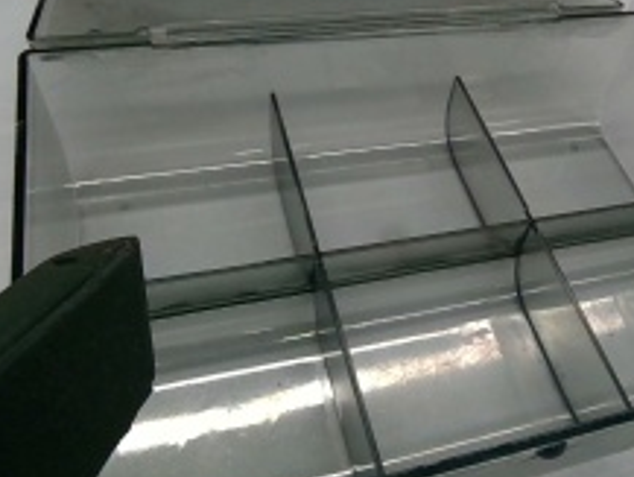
What's the z-distance of the point at 620,355 from the camera? (Unit: mm) Number only.

170

how far apart the point at 153,223 and the box seen at 407,332
(Unit: mm) Number only.

80

Who's closer to the camera, the point at 375,361 or the point at 284,206?

point at 375,361

